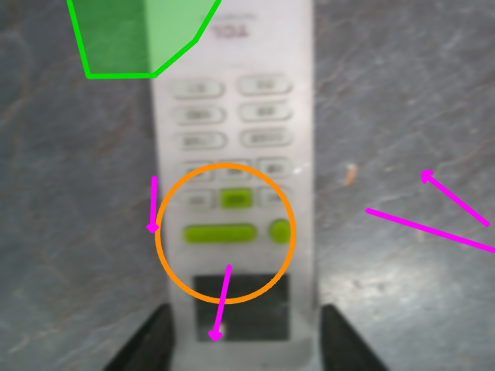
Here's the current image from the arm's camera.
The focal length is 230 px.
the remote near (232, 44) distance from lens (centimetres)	8
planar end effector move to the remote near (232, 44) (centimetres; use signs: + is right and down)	[0, -9]
